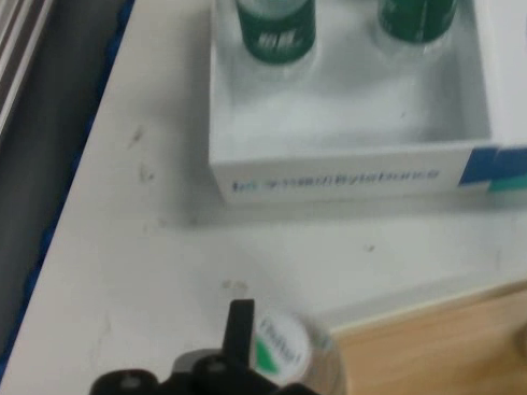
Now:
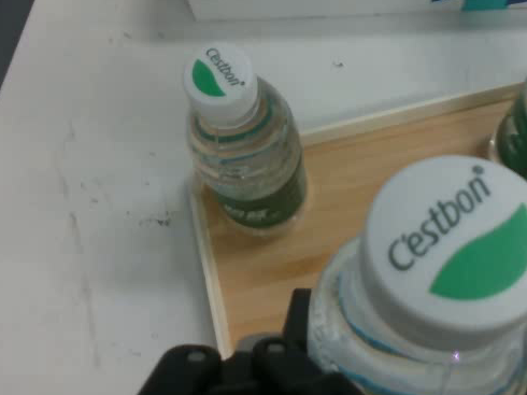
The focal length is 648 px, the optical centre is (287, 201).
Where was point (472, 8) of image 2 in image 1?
[499, 188]
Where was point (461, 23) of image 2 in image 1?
[488, 203]
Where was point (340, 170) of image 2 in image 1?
[379, 361]
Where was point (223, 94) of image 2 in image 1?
[279, 370]
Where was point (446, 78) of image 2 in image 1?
[479, 259]
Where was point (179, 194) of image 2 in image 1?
hidden
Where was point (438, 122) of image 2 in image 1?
[474, 307]
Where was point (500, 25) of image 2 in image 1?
out of view
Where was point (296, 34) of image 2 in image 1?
[326, 217]
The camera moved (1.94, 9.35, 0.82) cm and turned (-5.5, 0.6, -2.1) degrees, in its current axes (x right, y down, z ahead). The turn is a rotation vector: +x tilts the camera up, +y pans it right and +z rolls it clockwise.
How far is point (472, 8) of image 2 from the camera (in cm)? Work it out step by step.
In image 1: (499, 188)
Lens distortion: small
With the camera's turn undone = (499, 188) rotated by (5.5, -0.6, 2.1) degrees = (494, 133)
Shift in y = 133 - 8 = 125 px
Pixels from centre = 133 - 201 = -68 px
Depth = (focal length * move down - pixels from centre * move ahead) / shift = (648 * 9.35 - (-68) * 0.82) / 125 = (6058.8 - (-55.76)) / 125 = 6114.56 / 125 = 48.9 cm
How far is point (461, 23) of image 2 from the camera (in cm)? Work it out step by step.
In image 1: (488, 203)
Lens distortion: small
With the camera's turn undone = (488, 203) rotated by (5.5, -0.6, 2.1) degrees = (482, 148)
Shift in y = 148 - 23 = 125 px
Pixels from centre = 148 - 201 = -53 px
Depth = (focal length * move down - pixels from centre * move ahead) / shift = (648 * 9.35 - (-53) * 0.82) / 125 = (6058.8 - (-43.46)) / 125 = 6102.26 / 125 = 48.8 cm
